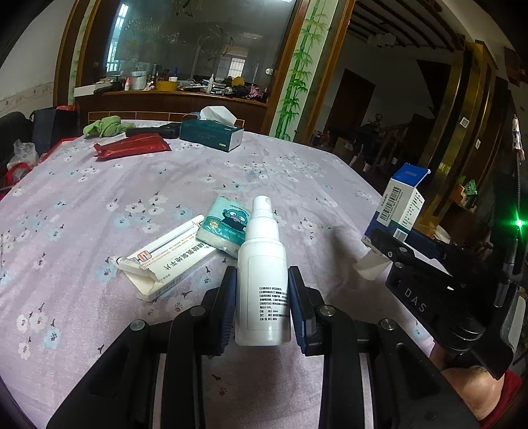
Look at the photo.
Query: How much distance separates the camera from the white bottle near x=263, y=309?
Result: 9.3 cm
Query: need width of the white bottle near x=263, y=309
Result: 2.7 cm
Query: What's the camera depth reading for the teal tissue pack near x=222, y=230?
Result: 19.2 cm
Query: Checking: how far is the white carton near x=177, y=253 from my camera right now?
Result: 17.6 cm
